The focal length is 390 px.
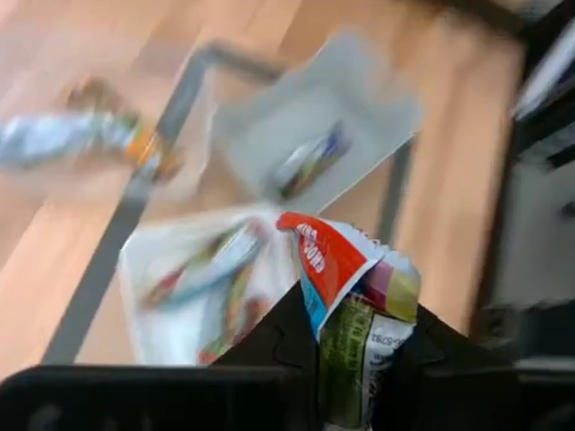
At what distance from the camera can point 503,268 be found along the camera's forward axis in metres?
0.48

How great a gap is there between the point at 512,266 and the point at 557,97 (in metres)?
0.35

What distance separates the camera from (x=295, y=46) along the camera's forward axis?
50.6cm

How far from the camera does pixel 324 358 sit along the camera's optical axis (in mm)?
73

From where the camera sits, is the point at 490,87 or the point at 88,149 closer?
the point at 88,149

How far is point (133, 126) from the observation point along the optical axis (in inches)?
16.01

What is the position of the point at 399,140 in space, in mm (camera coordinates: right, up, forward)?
(127, 85, 442)

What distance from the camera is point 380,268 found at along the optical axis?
74 millimetres

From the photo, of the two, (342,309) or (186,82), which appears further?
(186,82)

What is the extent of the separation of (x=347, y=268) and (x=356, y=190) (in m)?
0.40

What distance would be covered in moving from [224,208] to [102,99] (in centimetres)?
17.4

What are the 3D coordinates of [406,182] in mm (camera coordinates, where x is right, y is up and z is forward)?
(149, 41, 487)

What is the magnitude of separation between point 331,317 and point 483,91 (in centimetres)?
59.7

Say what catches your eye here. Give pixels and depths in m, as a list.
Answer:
- granola bar (352,314): 0.070 m

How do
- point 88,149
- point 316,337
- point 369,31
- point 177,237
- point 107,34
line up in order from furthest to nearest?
point 369,31, point 107,34, point 88,149, point 177,237, point 316,337

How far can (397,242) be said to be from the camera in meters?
0.46

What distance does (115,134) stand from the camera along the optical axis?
393 mm

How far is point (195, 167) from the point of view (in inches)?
16.80
